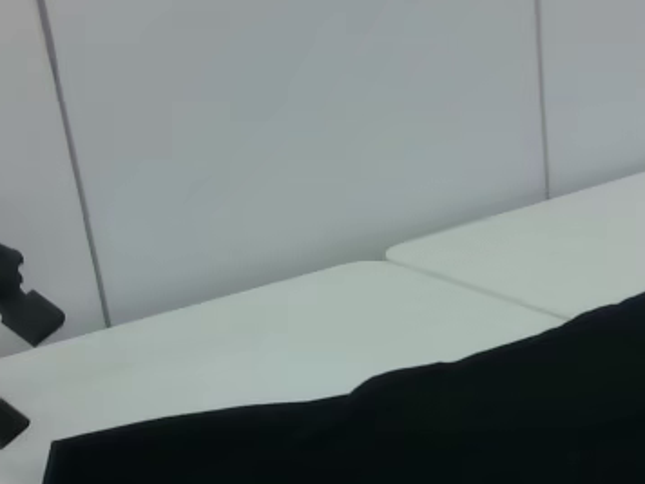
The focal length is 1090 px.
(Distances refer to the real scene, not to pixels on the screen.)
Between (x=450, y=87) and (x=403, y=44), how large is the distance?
0.056m

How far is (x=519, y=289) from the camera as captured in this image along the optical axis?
2.370ft

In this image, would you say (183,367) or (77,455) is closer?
(77,455)

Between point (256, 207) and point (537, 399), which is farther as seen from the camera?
point (256, 207)

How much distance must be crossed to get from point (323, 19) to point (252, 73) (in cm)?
6.8

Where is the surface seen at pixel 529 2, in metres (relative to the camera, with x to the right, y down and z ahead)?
(0.166, -0.191, 0.901)

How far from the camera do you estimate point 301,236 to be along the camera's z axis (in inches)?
33.54

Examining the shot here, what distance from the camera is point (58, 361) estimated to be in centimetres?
70.8

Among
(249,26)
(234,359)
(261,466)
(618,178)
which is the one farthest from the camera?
(618,178)

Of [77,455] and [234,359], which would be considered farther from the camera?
[234,359]

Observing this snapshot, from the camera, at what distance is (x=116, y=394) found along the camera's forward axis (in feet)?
2.096

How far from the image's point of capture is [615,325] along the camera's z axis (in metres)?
0.632

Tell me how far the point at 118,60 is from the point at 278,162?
142mm

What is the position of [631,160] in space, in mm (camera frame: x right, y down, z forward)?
(271, -71, 982)

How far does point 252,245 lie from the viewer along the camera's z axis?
835 mm

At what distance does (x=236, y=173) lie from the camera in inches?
32.20

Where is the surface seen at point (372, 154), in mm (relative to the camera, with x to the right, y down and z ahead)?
(39, -68, 865)

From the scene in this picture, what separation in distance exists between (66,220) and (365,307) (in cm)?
22.0

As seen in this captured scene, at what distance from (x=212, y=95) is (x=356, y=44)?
120mm

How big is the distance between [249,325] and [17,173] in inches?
7.47

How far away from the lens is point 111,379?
0.664 m

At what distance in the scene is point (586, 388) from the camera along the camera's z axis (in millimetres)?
550

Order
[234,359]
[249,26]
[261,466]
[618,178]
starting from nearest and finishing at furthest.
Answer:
1. [261,466]
2. [234,359]
3. [249,26]
4. [618,178]
